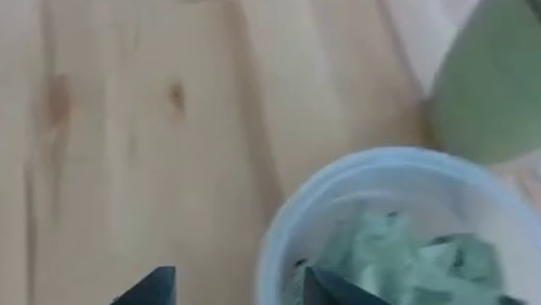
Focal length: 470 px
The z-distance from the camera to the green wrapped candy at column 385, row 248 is sixteen centimetres.
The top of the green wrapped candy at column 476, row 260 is eight centimetres above the table.
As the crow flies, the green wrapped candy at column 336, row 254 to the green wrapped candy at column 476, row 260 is five centimetres.
